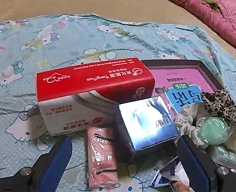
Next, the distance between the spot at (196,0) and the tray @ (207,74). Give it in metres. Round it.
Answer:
About 0.70 metres.
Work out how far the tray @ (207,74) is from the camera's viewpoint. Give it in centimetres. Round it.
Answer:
Approximately 41 centimetres.
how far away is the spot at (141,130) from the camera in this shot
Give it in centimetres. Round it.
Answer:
Looks like 22 centimetres.
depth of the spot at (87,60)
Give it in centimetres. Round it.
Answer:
It's about 39 centimetres away.
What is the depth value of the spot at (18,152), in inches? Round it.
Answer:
Approximately 8 inches.
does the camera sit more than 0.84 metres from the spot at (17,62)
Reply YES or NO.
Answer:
NO.
